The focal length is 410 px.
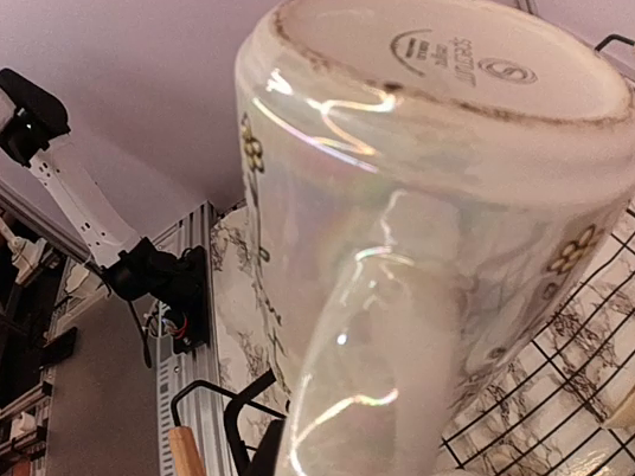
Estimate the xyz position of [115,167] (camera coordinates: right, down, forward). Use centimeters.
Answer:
(-37.9, -13.0, 69.4)

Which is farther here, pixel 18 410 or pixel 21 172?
pixel 18 410

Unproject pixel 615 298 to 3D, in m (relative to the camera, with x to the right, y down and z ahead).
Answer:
(0.285, 0.060, 0.317)

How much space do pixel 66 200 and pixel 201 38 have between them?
32.1 centimetres

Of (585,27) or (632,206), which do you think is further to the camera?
(585,27)

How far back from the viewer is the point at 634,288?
0.310 meters

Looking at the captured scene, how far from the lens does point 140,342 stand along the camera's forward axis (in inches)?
25.80

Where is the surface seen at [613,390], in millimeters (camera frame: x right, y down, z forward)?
(259, 135, 277)

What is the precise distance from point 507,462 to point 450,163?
351 millimetres

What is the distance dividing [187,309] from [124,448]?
250 mm

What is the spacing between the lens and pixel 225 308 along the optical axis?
59.1 cm

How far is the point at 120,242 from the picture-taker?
1.688ft

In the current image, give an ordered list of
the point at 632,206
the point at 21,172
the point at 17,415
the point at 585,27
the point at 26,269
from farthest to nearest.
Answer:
the point at 26,269
the point at 17,415
the point at 21,172
the point at 585,27
the point at 632,206

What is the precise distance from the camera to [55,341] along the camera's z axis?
821 millimetres

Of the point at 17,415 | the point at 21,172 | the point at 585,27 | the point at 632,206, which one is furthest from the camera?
the point at 17,415

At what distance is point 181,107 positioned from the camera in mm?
649

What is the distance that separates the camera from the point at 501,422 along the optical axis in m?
0.319

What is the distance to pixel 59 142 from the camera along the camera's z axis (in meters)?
0.472

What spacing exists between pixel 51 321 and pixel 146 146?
1.974 ft

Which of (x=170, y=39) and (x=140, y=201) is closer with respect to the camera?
(x=170, y=39)

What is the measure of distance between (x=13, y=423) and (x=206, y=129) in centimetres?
84.6

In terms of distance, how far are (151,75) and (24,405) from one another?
804 millimetres

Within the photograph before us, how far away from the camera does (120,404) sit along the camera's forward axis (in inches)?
23.30
